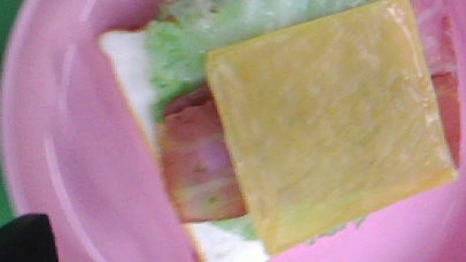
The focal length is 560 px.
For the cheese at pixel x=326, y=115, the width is 8.8 cm.
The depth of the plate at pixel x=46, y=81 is 20.8 cm.
